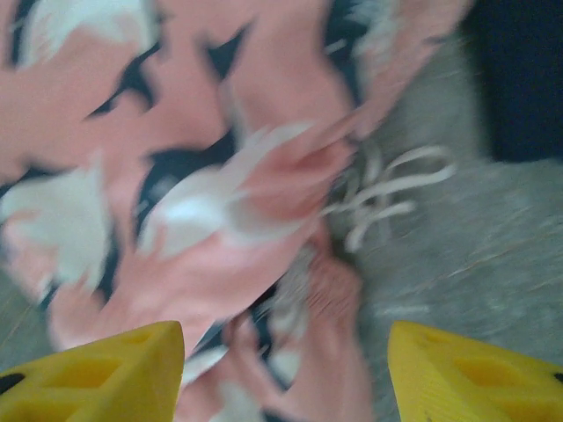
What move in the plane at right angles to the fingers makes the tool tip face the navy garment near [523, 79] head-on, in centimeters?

right by 10.4 cm / up by 5.8 cm

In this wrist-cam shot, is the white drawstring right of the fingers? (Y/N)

Y

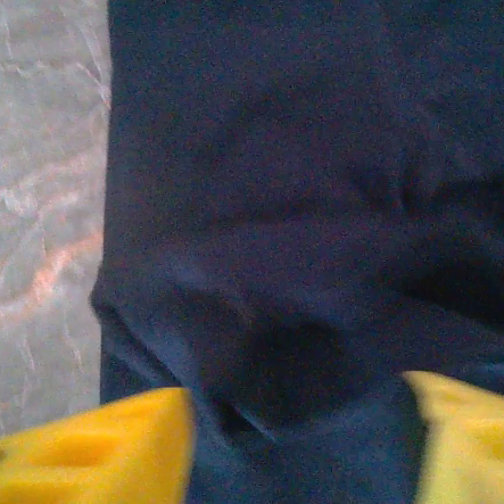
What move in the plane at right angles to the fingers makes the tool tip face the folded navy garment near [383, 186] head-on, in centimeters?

right by 3.2 cm / up by 1.8 cm

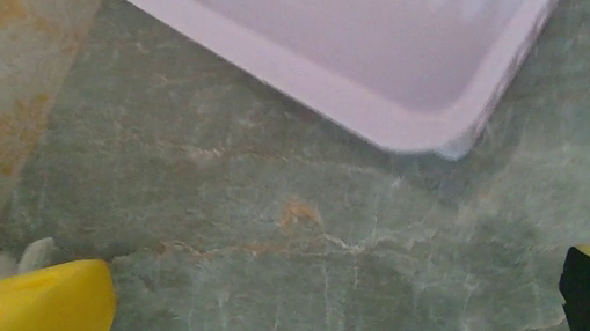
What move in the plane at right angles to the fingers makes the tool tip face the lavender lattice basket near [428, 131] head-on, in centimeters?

right by 2.1 cm / up by 2.0 cm

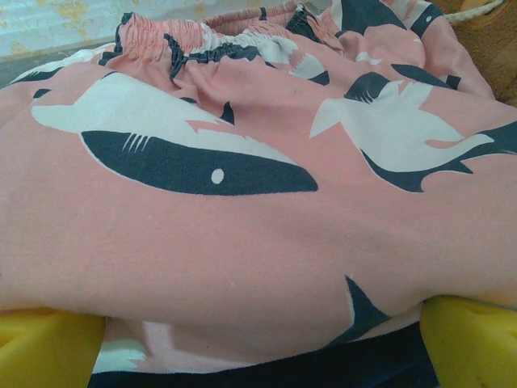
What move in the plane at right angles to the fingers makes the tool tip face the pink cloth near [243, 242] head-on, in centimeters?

left by 0.5 cm / up by 2.9 cm

